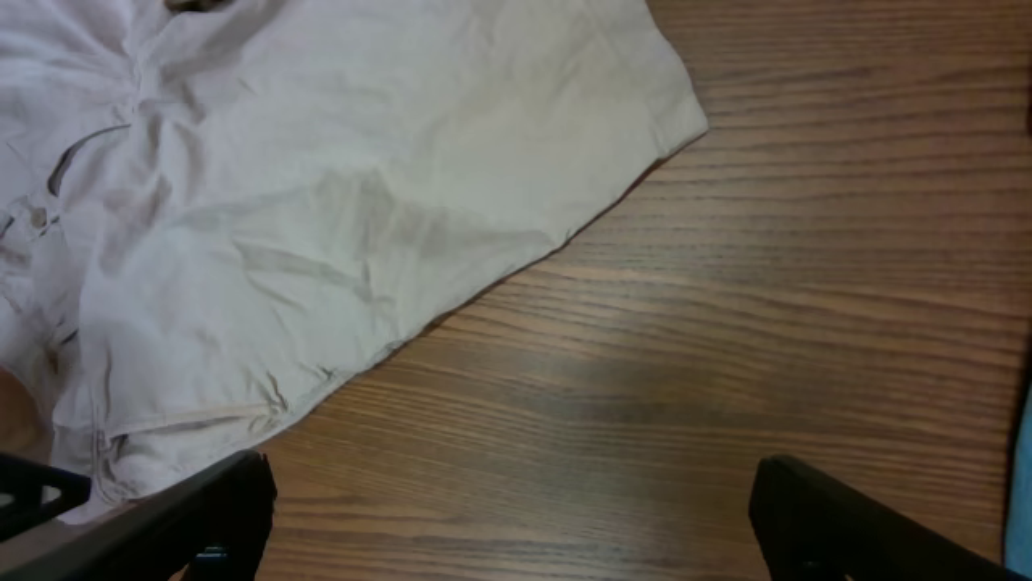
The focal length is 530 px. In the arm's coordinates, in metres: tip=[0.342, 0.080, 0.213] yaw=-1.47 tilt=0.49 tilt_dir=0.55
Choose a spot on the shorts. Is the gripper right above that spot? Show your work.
Shorts: pixel (324, 212)
Spot straight below the gripper: (598, 351)
Error right in the image ≈ -0.187 m
Error up in the image ≈ 0.089 m
Image right, in the arm's axes = (cos(yaw), sin(yaw)) = (cos(-1.47), sin(-1.47)) = (0.101, -0.995)
Image up, in the arm's axes = (-sin(yaw), cos(yaw)) = (0.995, 0.101)
Move = error right * image right + error up * image up = -0.187 * (0.101, -0.995) + 0.089 * (0.995, 0.101) = (0.070, 0.195) m
Target = tip + move = (0.342, 0.080) + (0.070, 0.195) = (0.412, 0.275) m
Distance to move = sqrt(0.070^2 + 0.195^2) = 0.207 m
Lined up (within 0.02 m)? 0.207 >= 0.02, so no
